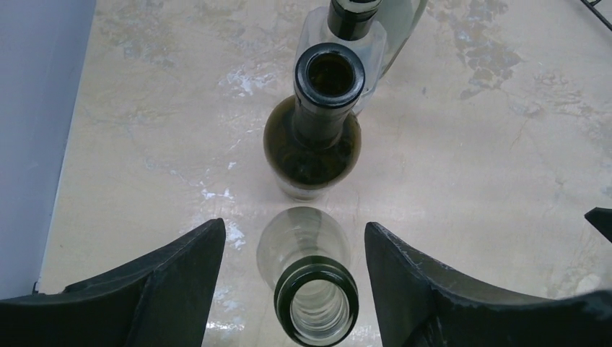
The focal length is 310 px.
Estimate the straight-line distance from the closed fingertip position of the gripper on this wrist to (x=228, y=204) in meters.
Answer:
0.277

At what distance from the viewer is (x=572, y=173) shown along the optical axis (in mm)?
437

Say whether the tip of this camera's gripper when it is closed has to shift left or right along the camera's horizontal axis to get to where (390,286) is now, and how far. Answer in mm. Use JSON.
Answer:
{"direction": "right", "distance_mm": 34}

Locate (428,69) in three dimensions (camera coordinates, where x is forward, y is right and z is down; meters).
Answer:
(0.448, 0.171, -0.152)

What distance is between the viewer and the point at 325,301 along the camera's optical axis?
11.1 cm

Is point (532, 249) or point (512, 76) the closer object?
point (532, 249)

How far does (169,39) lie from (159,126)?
0.417ft

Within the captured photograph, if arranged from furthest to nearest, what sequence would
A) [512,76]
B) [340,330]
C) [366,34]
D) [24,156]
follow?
[512,76]
[24,156]
[366,34]
[340,330]

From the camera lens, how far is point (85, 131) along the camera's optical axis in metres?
0.409

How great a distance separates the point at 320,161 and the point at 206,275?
0.116 metres

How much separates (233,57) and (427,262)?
16.39 inches

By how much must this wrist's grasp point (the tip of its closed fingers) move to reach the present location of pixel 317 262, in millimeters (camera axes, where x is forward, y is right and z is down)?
(-33, 10, 8)

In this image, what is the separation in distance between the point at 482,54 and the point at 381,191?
0.844ft

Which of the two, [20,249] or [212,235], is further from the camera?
[20,249]

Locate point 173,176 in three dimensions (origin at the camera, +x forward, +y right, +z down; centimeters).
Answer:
(40.7, -17.9, 0.1)

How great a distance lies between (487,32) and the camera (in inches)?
18.17

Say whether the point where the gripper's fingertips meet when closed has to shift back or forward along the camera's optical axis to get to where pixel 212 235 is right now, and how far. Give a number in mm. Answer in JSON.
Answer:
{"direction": "back", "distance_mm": 21}

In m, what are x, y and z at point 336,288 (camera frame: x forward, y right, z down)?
(0.111, 0.010, 0.041)

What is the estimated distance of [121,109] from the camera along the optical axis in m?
0.416

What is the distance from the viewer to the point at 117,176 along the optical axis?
1.324 feet

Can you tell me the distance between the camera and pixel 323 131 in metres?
0.167

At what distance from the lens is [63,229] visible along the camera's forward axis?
15.39 inches

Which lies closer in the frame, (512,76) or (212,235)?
(212,235)

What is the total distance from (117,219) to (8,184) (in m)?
0.120

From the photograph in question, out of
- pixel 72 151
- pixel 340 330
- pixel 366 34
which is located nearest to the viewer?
pixel 340 330

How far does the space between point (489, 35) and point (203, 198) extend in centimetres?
47.6

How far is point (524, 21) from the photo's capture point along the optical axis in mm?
467
